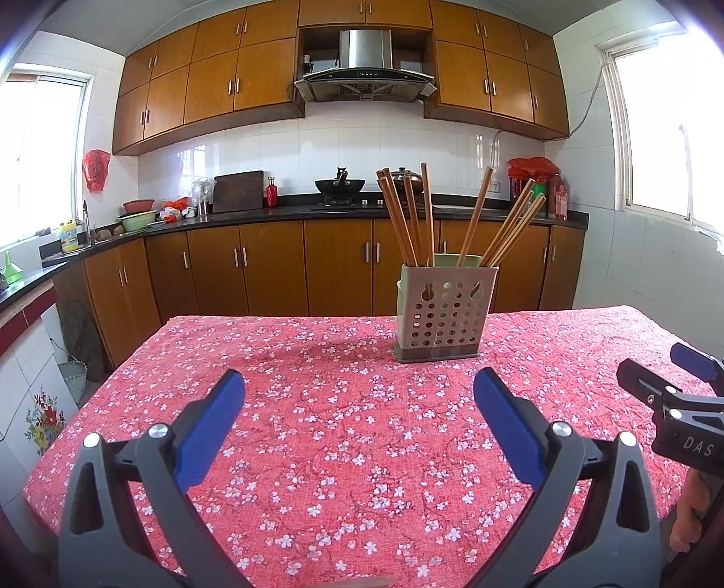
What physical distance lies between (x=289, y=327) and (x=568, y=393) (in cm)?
45.5

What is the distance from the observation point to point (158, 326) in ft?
5.233

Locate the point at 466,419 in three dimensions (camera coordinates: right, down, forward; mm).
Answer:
(116, 136, 266)

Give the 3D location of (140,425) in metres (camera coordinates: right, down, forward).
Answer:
(-0.256, 0.151, 0.219)

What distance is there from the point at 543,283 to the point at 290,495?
1.917m

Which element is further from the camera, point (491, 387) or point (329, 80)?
point (329, 80)

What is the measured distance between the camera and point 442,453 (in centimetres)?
22.6

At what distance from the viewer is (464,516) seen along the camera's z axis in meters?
0.158

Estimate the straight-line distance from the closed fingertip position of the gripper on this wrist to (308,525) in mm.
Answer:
150

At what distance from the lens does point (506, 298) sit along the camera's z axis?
1.612 meters

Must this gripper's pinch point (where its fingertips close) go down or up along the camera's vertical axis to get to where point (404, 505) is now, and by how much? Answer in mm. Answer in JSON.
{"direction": "down", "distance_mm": 136}

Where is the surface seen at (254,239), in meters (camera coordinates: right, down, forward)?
(-0.588, -0.309, 1.453)

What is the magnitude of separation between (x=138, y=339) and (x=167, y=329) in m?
1.433

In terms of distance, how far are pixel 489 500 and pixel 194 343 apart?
1.542 ft

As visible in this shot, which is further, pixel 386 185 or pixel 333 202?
pixel 333 202

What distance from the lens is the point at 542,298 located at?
1.618 m

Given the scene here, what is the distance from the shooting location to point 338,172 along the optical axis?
1.455m

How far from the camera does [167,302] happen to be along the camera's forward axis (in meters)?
1.576

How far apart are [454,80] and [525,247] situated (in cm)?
116.9

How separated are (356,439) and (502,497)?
153 mm

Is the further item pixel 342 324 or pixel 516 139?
pixel 516 139

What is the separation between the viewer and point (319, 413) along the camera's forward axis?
0.284m

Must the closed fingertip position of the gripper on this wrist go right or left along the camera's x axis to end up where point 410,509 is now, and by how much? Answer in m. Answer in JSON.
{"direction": "right", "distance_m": 0.041}

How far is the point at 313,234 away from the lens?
1.458m

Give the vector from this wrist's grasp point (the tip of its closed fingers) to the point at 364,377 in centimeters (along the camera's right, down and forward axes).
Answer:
(0.5, 7.1, 21.7)

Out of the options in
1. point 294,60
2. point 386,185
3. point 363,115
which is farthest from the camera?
point 363,115

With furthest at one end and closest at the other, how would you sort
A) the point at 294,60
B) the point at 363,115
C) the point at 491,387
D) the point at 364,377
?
the point at 363,115 → the point at 294,60 → the point at 364,377 → the point at 491,387
